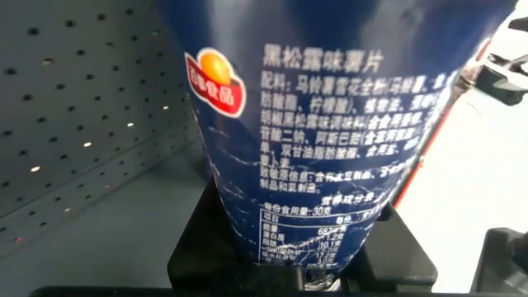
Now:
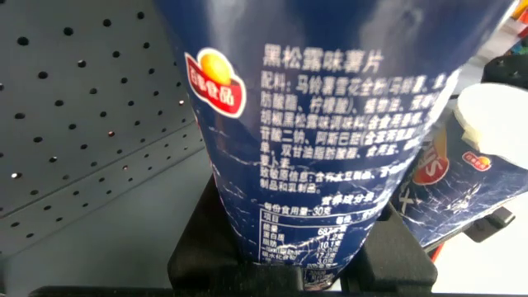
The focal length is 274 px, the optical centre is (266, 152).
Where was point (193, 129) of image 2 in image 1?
[179, 129]
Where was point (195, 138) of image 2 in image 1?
[181, 137]
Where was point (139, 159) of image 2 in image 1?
[133, 156]
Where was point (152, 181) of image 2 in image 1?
[144, 176]
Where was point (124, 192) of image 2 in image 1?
[120, 187]
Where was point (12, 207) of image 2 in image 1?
out of view
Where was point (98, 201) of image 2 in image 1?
[96, 196]
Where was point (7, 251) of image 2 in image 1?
out of view
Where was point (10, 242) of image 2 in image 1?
out of view
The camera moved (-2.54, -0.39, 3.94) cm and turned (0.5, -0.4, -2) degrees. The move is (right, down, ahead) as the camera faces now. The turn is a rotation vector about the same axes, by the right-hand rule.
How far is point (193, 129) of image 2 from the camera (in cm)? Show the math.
In image 1: (179, 129)
Lens distortion: small
Without the rotation = (179, 129) rotated by (-0.5, 0.4, 2) degrees = (182, 128)
Disparity in x = 182 - 193 = -11 px
Pixels from centre = 182 - 266 = -84 px
Depth = (focal length * move right - pixels from centre * move ahead) / disparity = (274 * (-2.54) - (-84) * 3.94) / (-11) = (-695.96 - (-330.96)) / (-11) = -365 / (-11) = 33.2 cm
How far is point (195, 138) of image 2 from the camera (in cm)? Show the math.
In image 1: (181, 137)
Lens distortion: small
Without the rotation = (181, 137) rotated by (-0.5, 0.4, 2) degrees = (184, 137)
Disparity in x = 184 - 195 = -11 px
Pixels from centre = 184 - 266 = -82 px
Depth = (focal length * move right - pixels from centre * move ahead) / disparity = (274 * (-2.54) - (-82) * 3.94) / (-11) = (-695.96 - (-323.08)) / (-11) = -372.88 / (-11) = 33.9 cm
